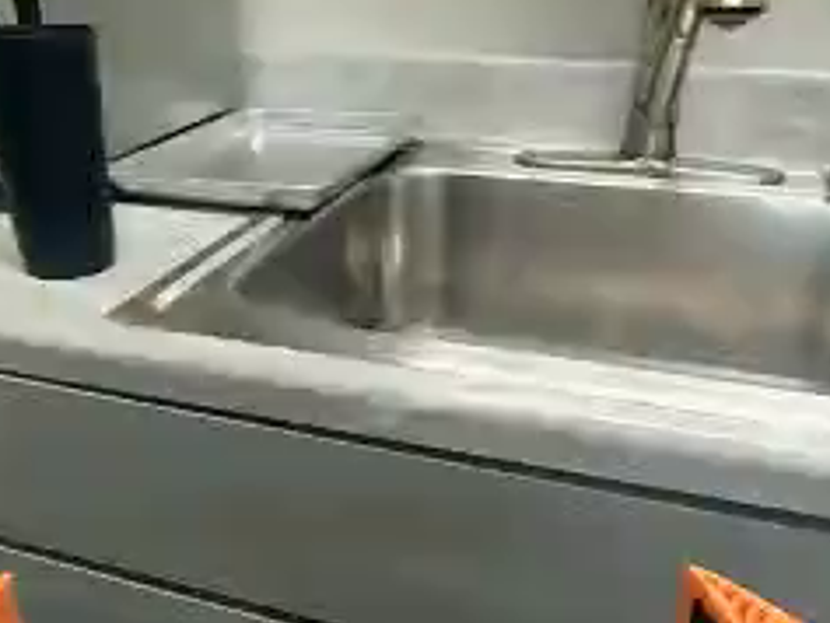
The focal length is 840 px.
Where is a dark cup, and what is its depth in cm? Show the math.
Location: (43, 75)
Endpoints: (37, 29), (62, 276)
Span in the image = √((62 − 37)² + (276 − 29)²) = 248 px
Actual span ≈ 16.6 cm
Distance = focal length × actual span ÷ span in the image = 840 × 16.6 ÷ 248 = 56.2 cm
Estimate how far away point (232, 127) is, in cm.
98.9
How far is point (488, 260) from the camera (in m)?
0.894
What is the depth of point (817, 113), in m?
0.849
